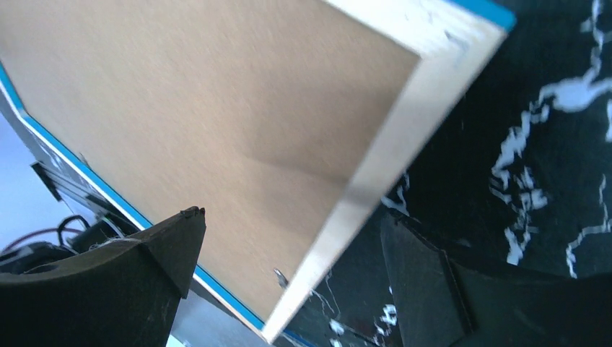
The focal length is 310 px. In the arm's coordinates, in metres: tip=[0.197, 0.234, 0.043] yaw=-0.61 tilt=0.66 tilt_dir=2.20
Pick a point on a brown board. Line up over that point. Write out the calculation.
Brown board: at (217, 100)
Going straight down, the gripper lands at: (317, 187)
Error right in the image ≈ -0.065 m
Error up in the image ≈ 0.032 m
Image right, in the arm's axes = (cos(yaw), sin(yaw)) = (cos(-0.61), sin(-0.61)) = (0.820, -0.573)
Image up, in the arm's axes = (-sin(yaw), cos(yaw)) = (0.573, 0.820)
Move = error right × image right + error up × image up = -0.065 × (0.820, -0.573) + 0.032 × (0.573, 0.820) = (-0.035, 0.063) m
Goal = tip + move = (0.197, 0.234) + (-0.035, 0.063) = (0.162, 0.297) m
Length of the move = √((-0.035)² + 0.063²) = 0.072 m
Lined up to begin with (within 0.02 m)? 0.072 ≥ 0.02, so no
